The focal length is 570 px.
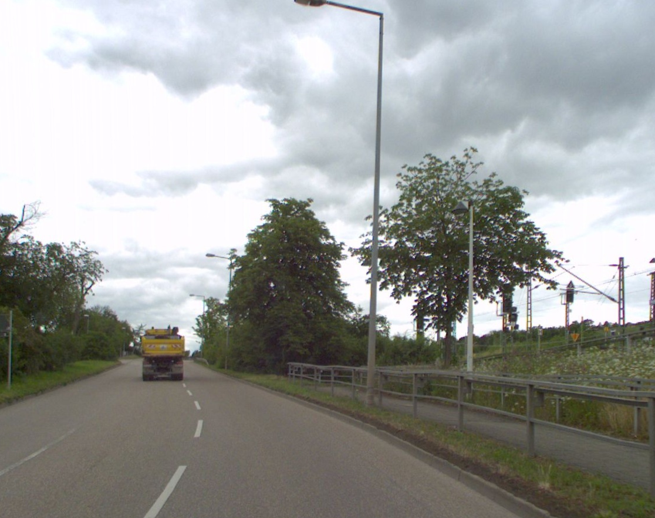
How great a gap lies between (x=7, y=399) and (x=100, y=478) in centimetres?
1361

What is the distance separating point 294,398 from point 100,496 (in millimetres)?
13400

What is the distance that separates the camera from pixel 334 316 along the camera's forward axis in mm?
35906

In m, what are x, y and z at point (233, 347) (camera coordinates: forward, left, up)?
(42.46, 7.28, -6.61)

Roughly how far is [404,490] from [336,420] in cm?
716

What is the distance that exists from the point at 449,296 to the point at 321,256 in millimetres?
16189

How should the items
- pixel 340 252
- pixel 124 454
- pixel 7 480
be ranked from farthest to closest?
pixel 340 252 → pixel 124 454 → pixel 7 480

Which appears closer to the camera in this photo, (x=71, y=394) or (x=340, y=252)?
(x=71, y=394)

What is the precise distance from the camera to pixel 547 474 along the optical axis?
5914 millimetres

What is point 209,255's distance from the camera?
50468 mm

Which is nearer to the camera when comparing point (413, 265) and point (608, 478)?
point (608, 478)

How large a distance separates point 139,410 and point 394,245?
36.6 ft

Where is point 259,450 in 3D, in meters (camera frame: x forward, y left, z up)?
(8.94, 1.14, -3.10)

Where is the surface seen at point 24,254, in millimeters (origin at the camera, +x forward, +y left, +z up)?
(33031, 18018, 278)

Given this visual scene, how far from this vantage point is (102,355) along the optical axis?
2523 inches

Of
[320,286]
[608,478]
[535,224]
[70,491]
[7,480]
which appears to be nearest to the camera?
[608,478]

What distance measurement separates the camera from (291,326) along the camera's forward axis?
110ft

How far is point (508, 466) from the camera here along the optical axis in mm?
6490

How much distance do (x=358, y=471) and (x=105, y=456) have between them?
13.7ft

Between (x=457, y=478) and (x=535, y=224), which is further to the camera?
(x=535, y=224)

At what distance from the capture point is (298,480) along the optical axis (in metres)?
6.82

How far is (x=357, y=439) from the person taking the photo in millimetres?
10185

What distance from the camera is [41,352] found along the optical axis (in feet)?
91.6
